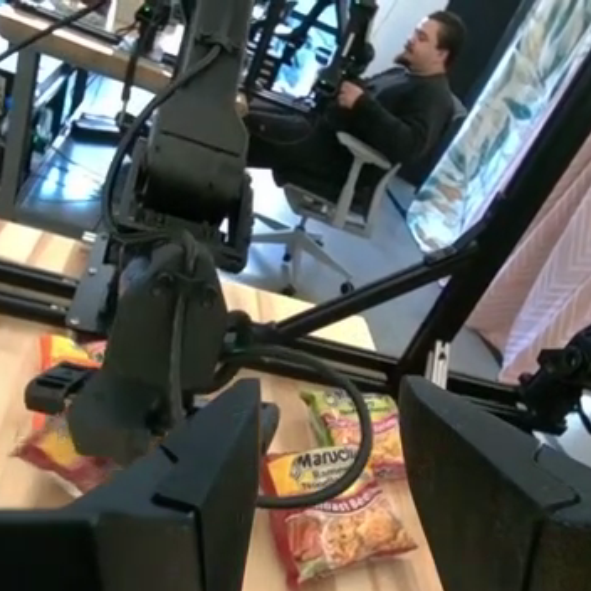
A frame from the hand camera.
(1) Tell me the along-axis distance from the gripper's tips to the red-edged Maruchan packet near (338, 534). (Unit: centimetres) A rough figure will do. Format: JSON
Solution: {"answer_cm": 28}
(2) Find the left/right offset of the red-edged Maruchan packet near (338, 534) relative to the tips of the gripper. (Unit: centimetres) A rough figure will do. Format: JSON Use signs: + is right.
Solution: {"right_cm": 4}
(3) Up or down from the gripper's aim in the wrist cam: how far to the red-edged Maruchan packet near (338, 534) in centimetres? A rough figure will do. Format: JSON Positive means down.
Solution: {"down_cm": 29}
